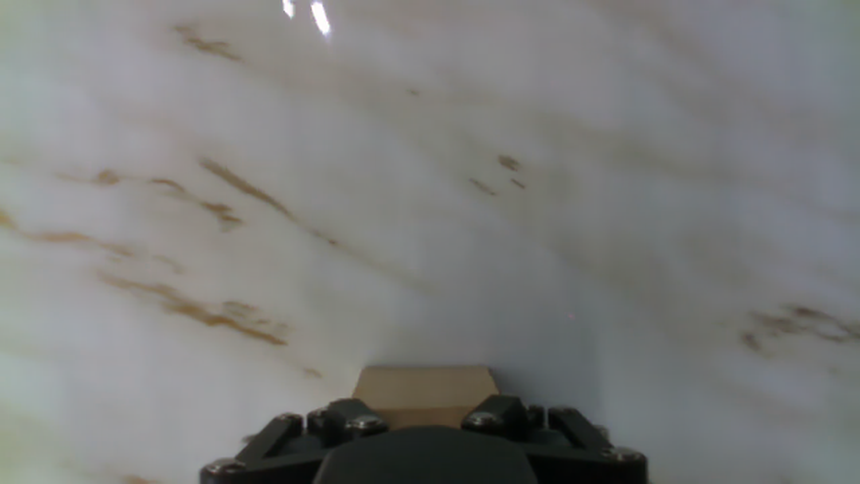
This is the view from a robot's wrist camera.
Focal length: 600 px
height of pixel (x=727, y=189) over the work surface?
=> about 0.0 cm
